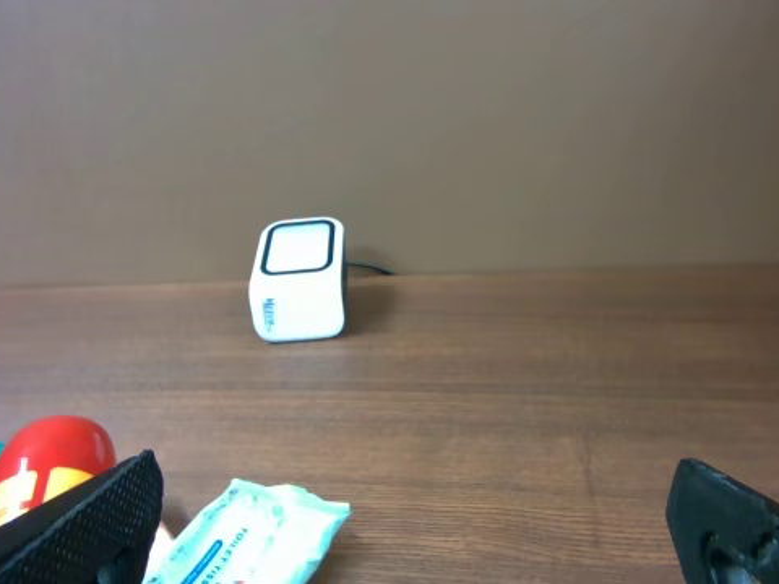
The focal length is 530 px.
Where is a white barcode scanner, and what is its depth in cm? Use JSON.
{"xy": [299, 276], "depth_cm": 50.8}
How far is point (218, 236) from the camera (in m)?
0.647
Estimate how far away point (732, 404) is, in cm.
38.6
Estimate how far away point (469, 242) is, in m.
0.618
